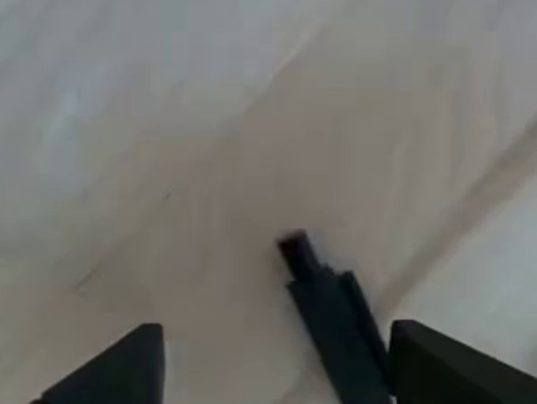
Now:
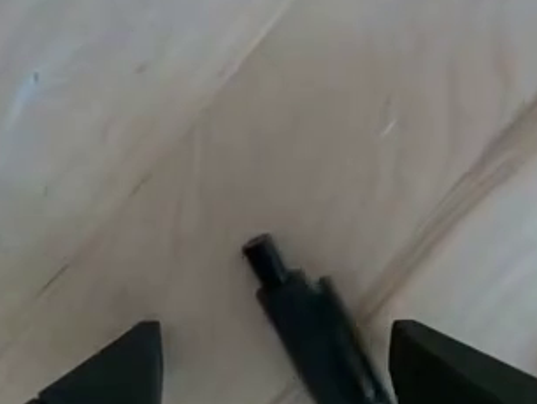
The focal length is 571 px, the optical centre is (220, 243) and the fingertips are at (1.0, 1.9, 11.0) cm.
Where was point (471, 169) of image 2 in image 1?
[474, 186]
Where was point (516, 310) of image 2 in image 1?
[514, 311]
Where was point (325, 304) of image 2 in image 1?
[348, 298]
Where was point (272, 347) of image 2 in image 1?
[298, 336]
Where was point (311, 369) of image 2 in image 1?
[332, 359]
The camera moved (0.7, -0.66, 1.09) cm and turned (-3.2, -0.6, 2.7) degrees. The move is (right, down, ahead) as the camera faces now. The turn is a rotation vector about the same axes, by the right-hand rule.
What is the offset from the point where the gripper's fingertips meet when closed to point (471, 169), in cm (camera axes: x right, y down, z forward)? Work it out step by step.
Match in image 1: (474, 186)
Lens distortion: small
Without the rotation = (474, 186) rotated by (3.2, 0.6, -2.7) degrees = (479, 141)
Parallax in y = 141 - 169 = -28 px
Pixels from centre = 141 - 243 = -102 px
Depth = (focal length · move down - pixels from centre · move ahead) / parallax = (571 · (-0.66) - (-102) · 1.09) / (-28) = (-376.86 - (-111.18)) / (-28) = -265.68 / (-28) = 9.5 cm
Right of the camera = (x - centre x) · depth / focal length = (471 - 220) · 9.5 / 571 = 4.2 cm
Down from the camera = (y - centre y) · depth / focal length = (169 - 243) · 9.5 / 571 = -1.2 cm
From the fingertips = (right, down, depth) - fingertips = (4.2, -1.2, 9.5) - (1.0, 1.9, 11.0) = (3.2, -3.1, -1.5) cm
Between the fingers? no
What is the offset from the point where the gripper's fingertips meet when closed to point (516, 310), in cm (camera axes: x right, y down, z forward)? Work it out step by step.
Match in image 1: (514, 311)
Lens distortion: small
Without the rotation = (514, 311) rotated by (3.2, 0.6, -2.7) degrees = (522, 265)
Parallax in y = 265 - 310 = -45 px
Pixels from centre = 265 - 243 = 22 px
Depth = (focal length · move down - pixels from centre · move ahead) / parallax = (571 · (-0.66) - 22 · 1.09) / (-45) = (-376.86 - 23.98) / (-45) = -400.84 / (-45) = 8.9 cm
Right of the camera = (x - centre x) · depth / focal length = (516 - 220) · 8.9 / 571 = 4.6 cm
Down from the camera = (y - centre y) · depth / focal length = (310 - 243) · 8.9 / 571 = 1.0 cm
From the fingertips = (right, down, depth) - fingertips = (4.6, 1.0, 8.9) - (1.0, 1.9, 11.0) = (3.6, -0.9, -2.1) cm
Between the fingers? maybe
